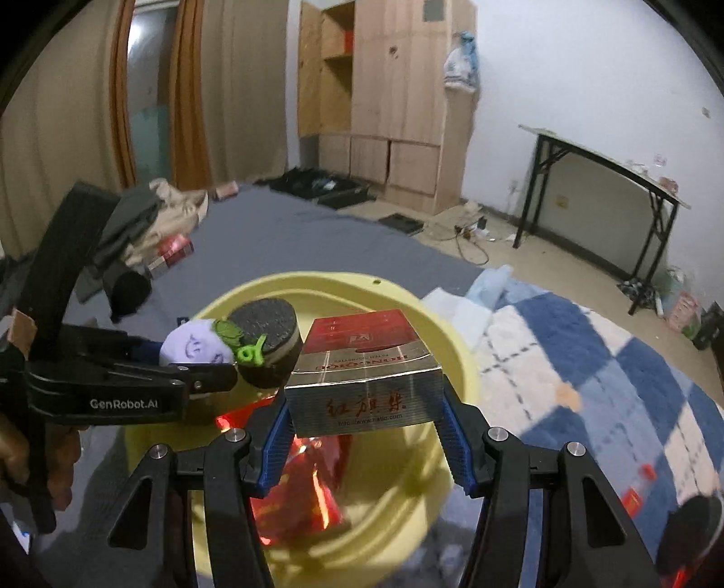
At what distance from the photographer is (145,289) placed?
312 mm

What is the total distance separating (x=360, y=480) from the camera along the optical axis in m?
0.154

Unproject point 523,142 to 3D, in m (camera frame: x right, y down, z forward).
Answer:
(1.046, -1.098, 1.395)

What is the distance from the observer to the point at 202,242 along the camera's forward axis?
0.412 meters

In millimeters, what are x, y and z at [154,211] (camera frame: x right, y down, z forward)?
(-391, -184, 393)

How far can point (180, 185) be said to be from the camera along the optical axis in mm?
1500

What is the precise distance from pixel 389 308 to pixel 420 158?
5.435 feet

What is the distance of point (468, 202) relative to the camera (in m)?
1.841

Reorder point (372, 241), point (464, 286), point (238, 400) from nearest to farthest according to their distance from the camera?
point (238, 400) < point (464, 286) < point (372, 241)

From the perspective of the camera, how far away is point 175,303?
30.1 cm

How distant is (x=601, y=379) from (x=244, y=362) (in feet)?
1.035

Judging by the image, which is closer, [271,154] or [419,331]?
[419,331]

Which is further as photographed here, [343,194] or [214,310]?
[343,194]

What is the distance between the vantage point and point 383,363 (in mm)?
103

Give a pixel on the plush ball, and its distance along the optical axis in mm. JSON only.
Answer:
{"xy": [197, 346], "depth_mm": 150}

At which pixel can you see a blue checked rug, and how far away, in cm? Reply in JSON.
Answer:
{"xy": [588, 376], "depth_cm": 20.3}

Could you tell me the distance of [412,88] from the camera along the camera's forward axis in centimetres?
130.7

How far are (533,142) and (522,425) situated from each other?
1918 mm

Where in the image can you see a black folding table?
(600, 159)

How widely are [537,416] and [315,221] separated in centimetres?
41.5
